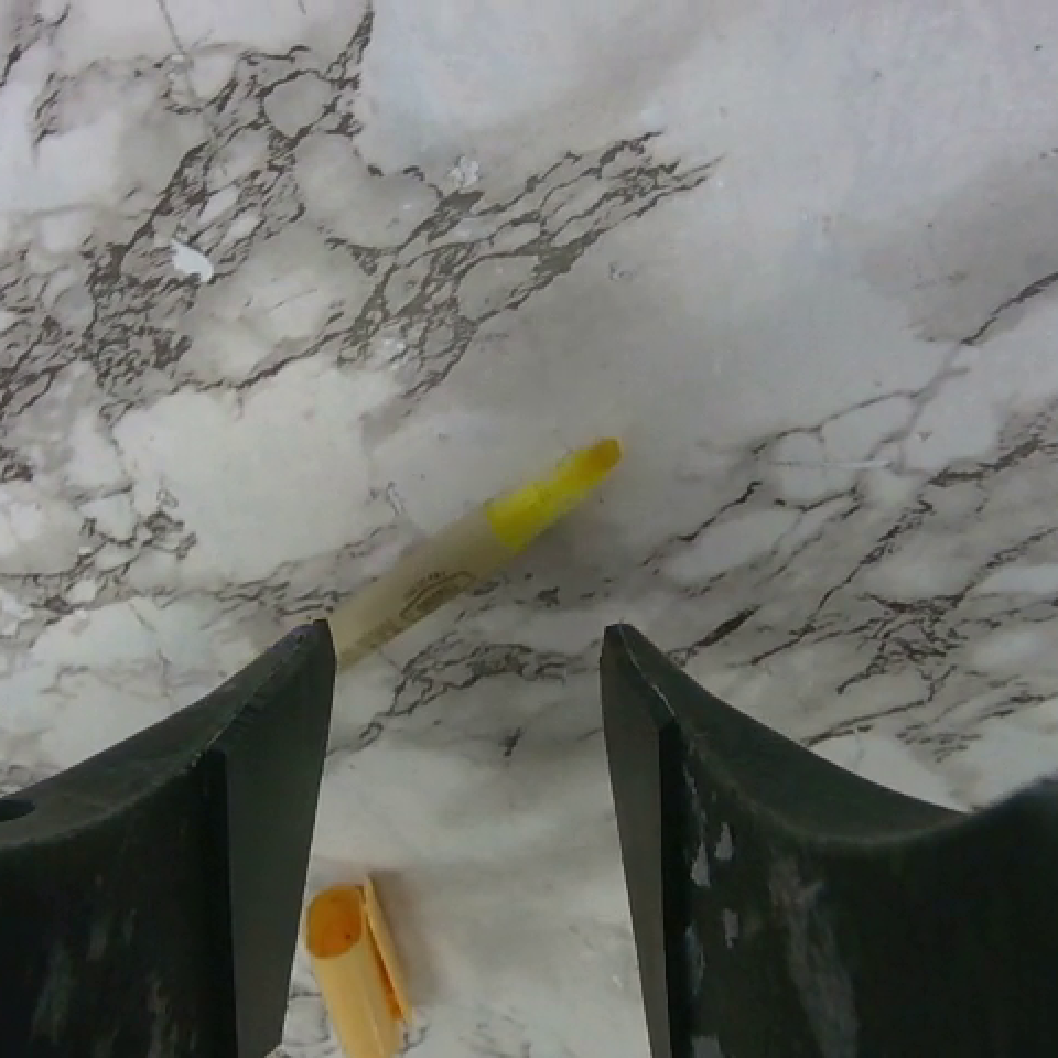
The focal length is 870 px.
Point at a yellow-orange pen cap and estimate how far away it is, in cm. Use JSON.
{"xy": [519, 516], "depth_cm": 15.4}
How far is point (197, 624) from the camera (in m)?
0.19
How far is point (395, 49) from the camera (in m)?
0.13
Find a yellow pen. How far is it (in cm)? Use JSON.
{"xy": [459, 556], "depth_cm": 16.0}
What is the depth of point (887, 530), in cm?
14.1
